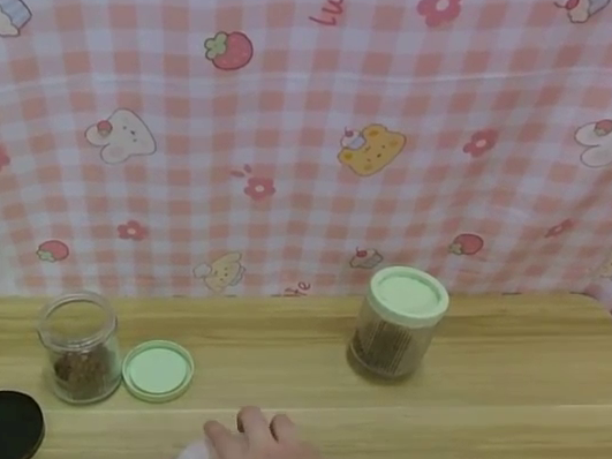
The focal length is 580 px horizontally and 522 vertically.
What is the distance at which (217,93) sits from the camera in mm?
541

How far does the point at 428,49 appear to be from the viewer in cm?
54.1

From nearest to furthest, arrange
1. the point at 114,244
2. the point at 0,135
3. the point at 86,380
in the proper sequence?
1. the point at 0,135
2. the point at 86,380
3. the point at 114,244

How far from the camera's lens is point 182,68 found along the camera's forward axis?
1.694ft

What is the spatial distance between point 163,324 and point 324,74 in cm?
37.3

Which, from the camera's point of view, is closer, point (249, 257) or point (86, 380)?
point (86, 380)

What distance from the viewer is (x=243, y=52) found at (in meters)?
0.517

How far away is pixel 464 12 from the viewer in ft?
1.715

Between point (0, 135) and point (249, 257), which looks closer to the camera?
point (0, 135)

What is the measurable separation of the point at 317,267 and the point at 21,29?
456 millimetres

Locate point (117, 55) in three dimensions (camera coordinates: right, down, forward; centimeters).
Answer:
(-17.1, -17.8, 50.3)

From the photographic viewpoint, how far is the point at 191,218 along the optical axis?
0.656 m

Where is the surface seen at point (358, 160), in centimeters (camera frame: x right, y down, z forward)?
(5.3, -8.0, 62.0)

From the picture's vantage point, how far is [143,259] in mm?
691

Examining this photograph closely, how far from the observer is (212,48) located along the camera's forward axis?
1.642ft

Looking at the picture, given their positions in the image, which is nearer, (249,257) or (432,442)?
(432,442)

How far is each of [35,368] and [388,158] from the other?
472 mm

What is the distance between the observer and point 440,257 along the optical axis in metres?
0.768

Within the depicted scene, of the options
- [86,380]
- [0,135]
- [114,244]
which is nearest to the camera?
[0,135]

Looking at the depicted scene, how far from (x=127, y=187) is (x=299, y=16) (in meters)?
0.268

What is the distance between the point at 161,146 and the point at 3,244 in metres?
0.242

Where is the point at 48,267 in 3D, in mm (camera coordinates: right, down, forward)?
(-320, 55, 680)

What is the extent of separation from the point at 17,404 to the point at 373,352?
390 mm
